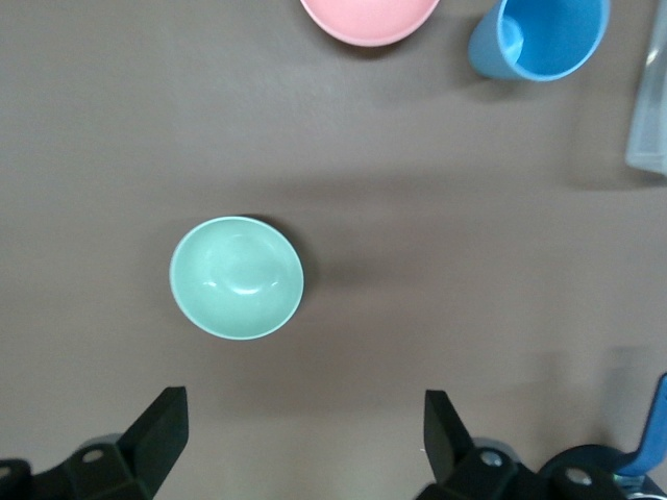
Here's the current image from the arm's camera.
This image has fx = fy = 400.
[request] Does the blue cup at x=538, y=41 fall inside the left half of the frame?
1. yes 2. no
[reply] 2
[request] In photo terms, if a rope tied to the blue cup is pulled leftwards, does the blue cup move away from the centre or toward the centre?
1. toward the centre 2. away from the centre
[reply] 1
